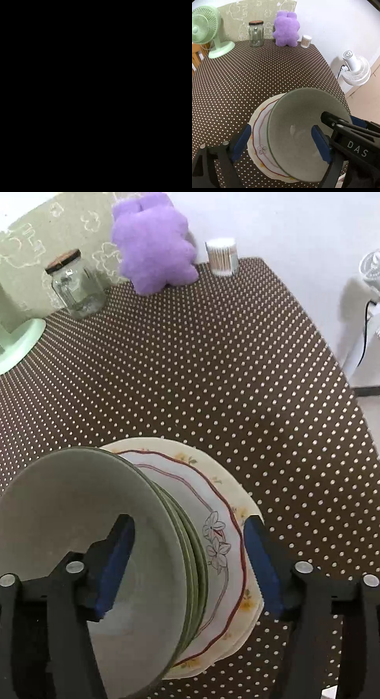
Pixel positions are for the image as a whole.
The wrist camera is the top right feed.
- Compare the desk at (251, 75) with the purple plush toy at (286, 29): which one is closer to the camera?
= desk
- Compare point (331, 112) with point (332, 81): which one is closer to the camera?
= point (331, 112)
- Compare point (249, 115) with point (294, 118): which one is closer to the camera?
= point (294, 118)
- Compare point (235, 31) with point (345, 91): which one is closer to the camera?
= point (235, 31)
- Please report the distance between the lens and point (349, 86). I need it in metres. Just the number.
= 1.072
